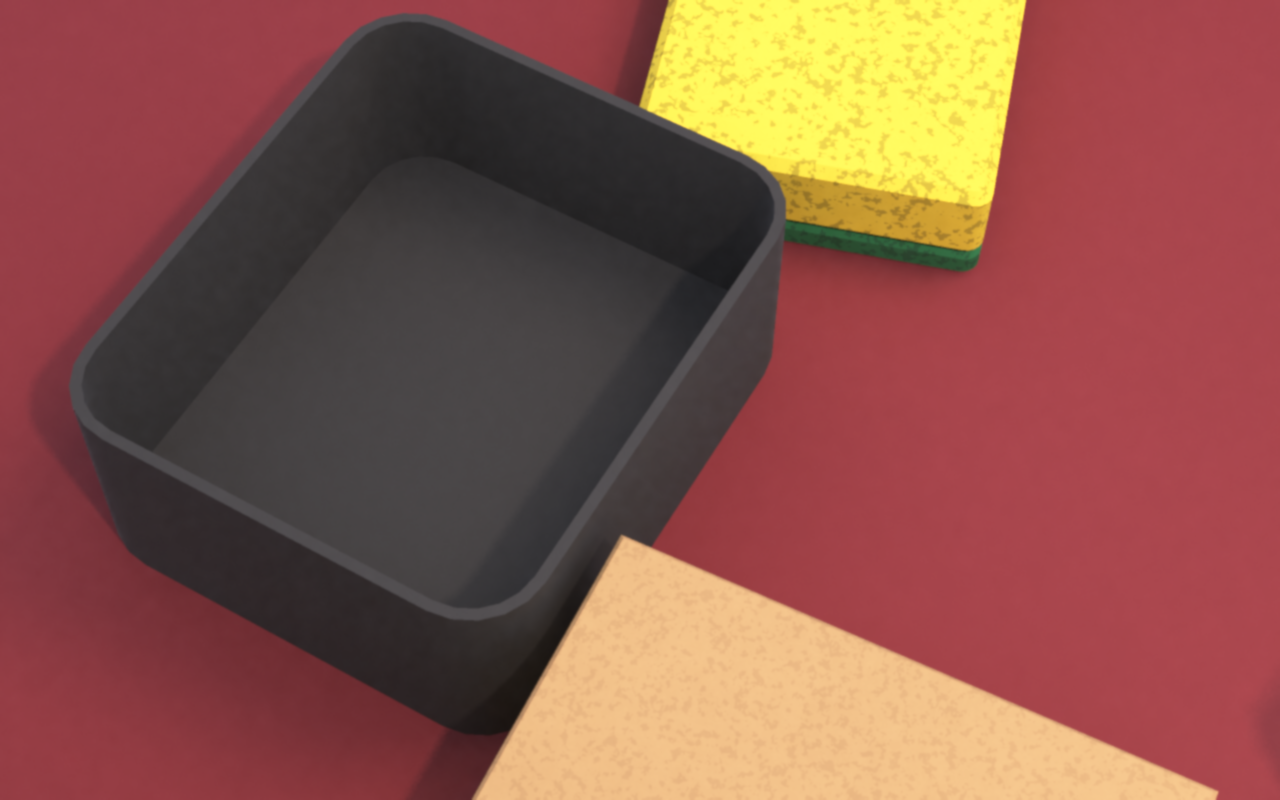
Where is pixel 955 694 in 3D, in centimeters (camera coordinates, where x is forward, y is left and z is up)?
(37.0, -5.0, -4.6)

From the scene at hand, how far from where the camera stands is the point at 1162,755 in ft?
1.336

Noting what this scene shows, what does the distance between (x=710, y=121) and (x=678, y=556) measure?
0.086 meters

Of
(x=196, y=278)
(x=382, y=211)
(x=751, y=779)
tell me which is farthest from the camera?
(x=382, y=211)

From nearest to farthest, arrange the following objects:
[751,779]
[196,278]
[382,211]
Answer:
[751,779], [196,278], [382,211]

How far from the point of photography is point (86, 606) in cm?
42.1

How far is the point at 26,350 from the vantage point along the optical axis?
45.1 cm

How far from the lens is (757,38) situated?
46.3cm

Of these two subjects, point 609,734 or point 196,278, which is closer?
point 609,734

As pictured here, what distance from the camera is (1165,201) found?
18.61 inches

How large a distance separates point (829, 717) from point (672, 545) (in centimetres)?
7.0

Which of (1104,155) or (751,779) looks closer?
(751,779)

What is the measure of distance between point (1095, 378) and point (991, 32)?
0.073 metres

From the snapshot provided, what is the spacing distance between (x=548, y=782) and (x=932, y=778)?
0.059 m

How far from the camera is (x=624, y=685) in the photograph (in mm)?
370

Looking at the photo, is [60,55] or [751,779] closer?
[751,779]

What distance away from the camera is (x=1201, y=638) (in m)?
0.419

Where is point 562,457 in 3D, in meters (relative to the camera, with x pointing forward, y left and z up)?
(0.435, 0.014, -0.011)

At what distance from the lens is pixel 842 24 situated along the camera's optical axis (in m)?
0.466

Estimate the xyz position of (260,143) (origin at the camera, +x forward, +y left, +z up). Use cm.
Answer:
(42.3, 6.8, 4.6)

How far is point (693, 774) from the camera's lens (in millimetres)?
362

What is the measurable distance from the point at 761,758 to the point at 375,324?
0.132 m
